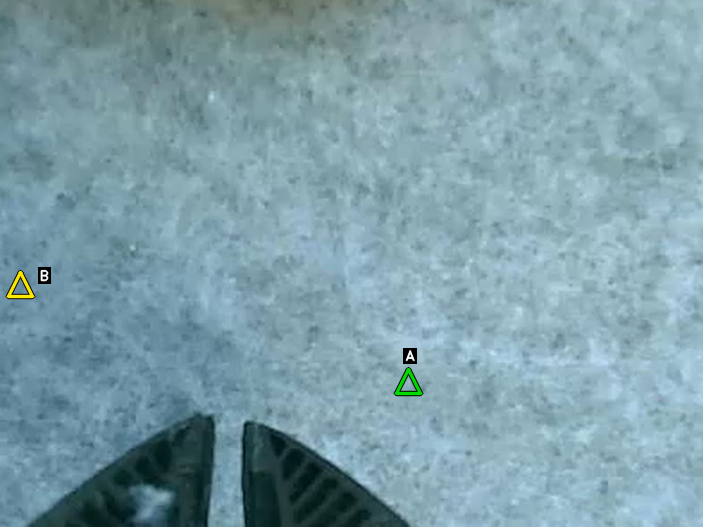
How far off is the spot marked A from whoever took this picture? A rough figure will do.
around 138 mm
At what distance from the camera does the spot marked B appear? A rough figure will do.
around 127 mm
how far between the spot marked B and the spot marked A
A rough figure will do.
around 66 mm
